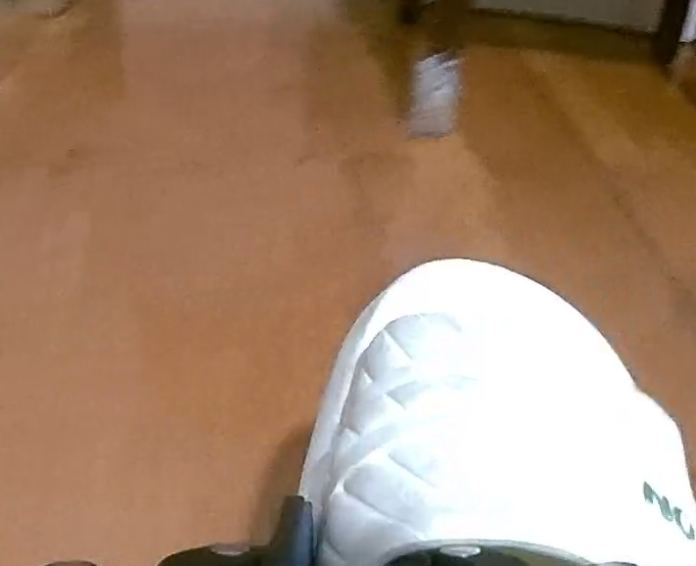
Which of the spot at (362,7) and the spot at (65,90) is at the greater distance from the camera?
spot at (362,7)
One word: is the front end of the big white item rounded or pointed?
Rounded
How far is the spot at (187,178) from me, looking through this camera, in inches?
24.8
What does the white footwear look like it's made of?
It looks like molded rubber or foam plastic.
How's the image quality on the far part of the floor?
It's blurry, with little detail visible up there.
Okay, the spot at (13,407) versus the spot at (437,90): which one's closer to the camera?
spot at (13,407)
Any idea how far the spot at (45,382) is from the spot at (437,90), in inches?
18.1
